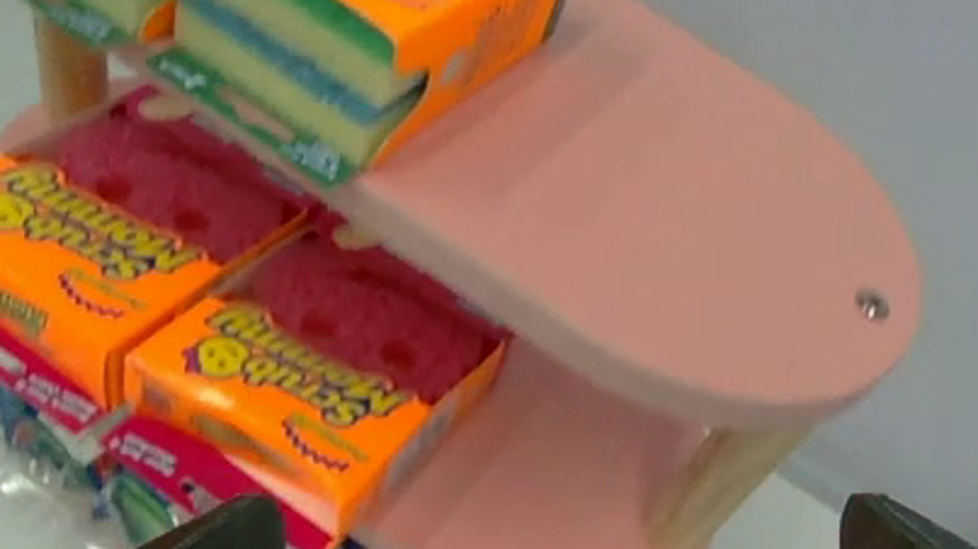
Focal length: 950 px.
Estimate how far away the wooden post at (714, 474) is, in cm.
39.2
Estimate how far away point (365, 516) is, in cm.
39.0
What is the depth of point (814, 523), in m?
0.74
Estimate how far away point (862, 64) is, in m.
0.56
